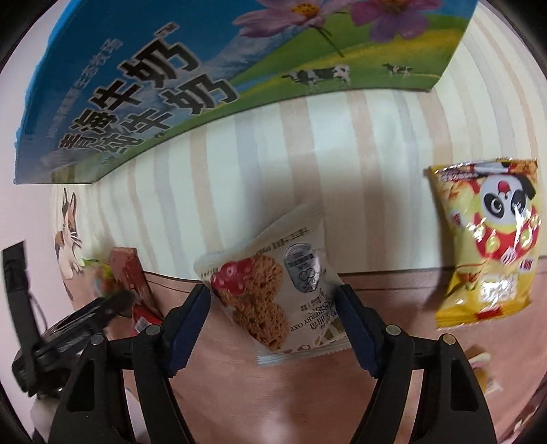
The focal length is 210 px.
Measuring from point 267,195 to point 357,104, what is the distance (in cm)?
6.5

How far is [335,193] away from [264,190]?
0.114 feet

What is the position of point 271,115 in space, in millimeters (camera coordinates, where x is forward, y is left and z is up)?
(97, 0, 58)

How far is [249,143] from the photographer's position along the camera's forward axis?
10.3 cm

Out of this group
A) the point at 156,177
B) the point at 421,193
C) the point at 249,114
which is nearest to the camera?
the point at 421,193

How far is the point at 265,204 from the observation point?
0.106 m

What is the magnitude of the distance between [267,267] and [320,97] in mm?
90

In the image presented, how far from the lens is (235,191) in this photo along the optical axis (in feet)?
0.363

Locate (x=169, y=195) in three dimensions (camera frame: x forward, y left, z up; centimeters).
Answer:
(12.8, 6.9, 2.2)

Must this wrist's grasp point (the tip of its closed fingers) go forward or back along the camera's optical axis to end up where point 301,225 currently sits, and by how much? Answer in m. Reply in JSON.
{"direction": "back", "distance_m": 0.028}

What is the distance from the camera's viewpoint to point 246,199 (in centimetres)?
10.9

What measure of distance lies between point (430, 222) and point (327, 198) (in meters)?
0.053

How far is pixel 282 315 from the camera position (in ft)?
0.353

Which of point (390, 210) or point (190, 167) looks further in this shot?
point (190, 167)

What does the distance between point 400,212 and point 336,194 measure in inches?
1.23

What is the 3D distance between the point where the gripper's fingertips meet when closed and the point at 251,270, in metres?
0.030

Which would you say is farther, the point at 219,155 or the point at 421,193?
the point at 219,155

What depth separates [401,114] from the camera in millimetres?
74

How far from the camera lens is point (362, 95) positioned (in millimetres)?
80

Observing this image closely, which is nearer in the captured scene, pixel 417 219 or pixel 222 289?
pixel 417 219

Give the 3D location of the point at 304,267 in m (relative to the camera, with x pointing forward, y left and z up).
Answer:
(0.103, -0.016, -0.019)

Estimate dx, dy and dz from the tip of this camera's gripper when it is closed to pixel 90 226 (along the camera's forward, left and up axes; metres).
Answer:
(0.059, 0.225, 0.039)

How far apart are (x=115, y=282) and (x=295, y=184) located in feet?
0.652

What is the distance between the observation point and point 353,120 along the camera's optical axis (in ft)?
0.275

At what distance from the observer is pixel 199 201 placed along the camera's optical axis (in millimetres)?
120

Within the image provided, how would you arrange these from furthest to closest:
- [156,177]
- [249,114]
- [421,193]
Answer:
[156,177] > [249,114] > [421,193]

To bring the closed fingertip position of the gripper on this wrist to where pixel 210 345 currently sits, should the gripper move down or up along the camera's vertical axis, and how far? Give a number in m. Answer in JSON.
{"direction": "down", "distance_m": 0.060}
